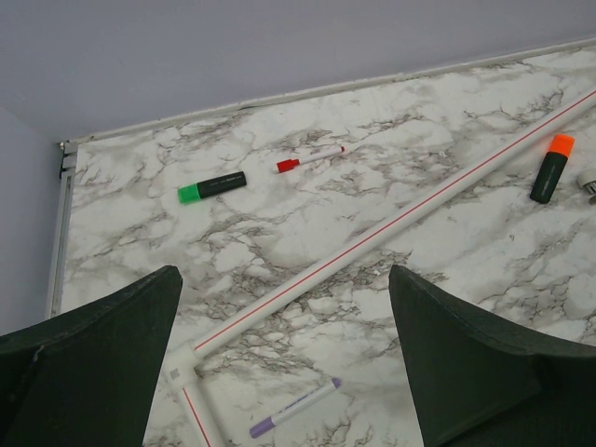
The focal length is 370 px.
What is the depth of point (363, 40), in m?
0.54
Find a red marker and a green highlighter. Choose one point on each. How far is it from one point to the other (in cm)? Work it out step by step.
Red marker: pixel (286, 165), depth: about 55.1 cm
Green highlighter: pixel (208, 188), depth: about 54.9 cm
Difference across the image: about 12.3 cm
Depth difference = 55.1 - 54.9 = 0.2 cm
Total distance = sqrt(difference across the image^2 + depth difference^2) = sqrt(12.3^2 + 0.2^2) = 12.3 cm
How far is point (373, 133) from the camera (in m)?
0.56
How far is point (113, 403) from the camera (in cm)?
9.6
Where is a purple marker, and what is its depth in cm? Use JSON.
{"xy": [318, 395], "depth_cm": 44.1}
